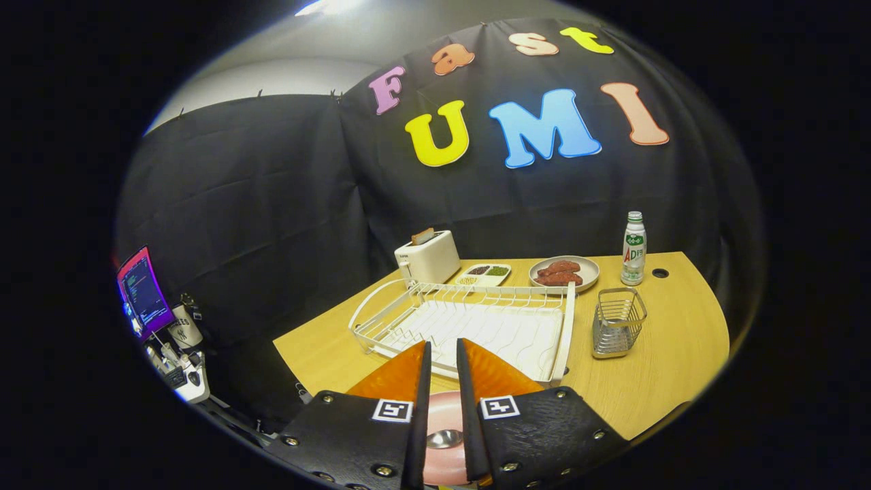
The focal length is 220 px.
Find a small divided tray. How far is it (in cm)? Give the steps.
Location: (484, 274)
Edge pixels: (458, 275), (509, 275)
Size in pixels = 509 − 458 = 51 px
Real size ≈ 16.8 cm
Depth = focal length × real size / size in pixels = 220 × 16.8 / 51 = 72.5 cm
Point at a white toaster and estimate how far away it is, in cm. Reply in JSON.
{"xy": [427, 256], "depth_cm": 67.8}
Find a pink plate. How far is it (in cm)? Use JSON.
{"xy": [442, 411], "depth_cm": 22.7}
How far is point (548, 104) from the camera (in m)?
0.55
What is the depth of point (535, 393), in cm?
6.6
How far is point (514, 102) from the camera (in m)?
0.61
